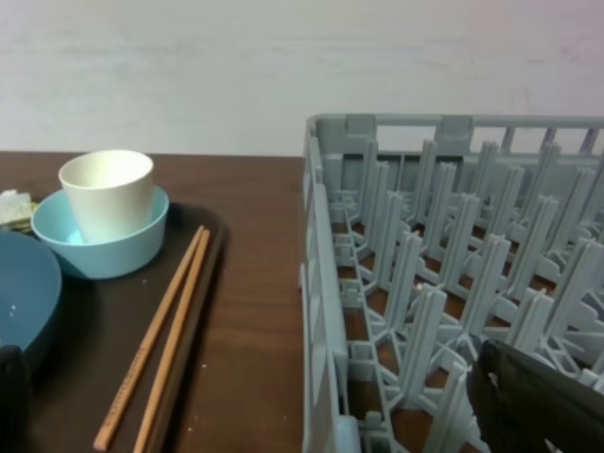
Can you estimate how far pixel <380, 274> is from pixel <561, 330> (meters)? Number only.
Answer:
0.123
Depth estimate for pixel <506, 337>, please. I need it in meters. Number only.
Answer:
0.324
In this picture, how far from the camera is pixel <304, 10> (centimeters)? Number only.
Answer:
52.5
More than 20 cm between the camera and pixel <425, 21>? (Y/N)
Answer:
Y.
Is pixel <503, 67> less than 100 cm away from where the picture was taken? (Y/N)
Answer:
Y.
